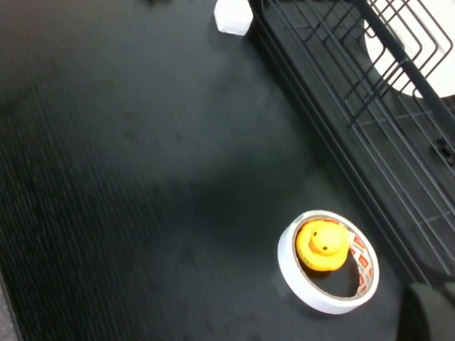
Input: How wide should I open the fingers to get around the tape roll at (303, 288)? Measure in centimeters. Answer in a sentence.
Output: The real-world width of the tape roll at (303, 288) is close to 9.2 centimeters.
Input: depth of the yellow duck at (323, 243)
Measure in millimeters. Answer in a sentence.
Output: The camera is separated from the yellow duck at (323, 243) by 434 millimeters.
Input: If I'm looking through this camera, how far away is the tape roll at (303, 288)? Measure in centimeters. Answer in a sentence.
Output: From the viewpoint of this photo, the tape roll at (303, 288) is 42.9 centimeters away.
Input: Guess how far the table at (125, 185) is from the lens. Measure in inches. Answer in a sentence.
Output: The range from the camera to the table at (125, 185) is 16.6 inches.
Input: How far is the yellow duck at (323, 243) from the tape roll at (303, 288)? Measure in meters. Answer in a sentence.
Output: Measured point to point, the yellow duck at (323, 243) and the tape roll at (303, 288) are 0.042 meters apart.
